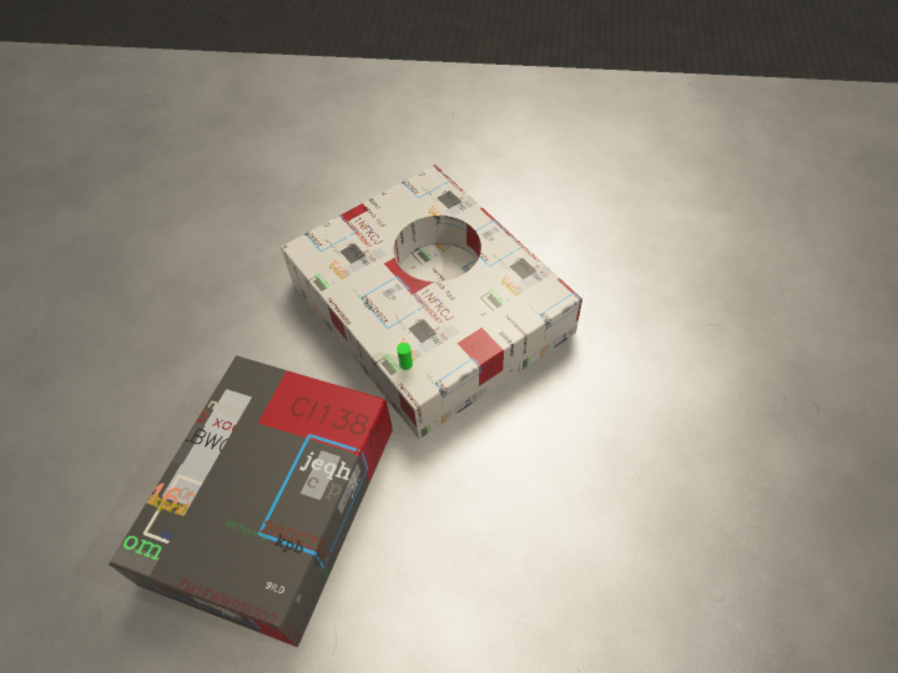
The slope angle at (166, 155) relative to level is 0°.
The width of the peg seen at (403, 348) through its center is 6 mm.
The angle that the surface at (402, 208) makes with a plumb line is 90°.
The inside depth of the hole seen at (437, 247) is 22 mm.
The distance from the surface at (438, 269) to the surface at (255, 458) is 141 mm.
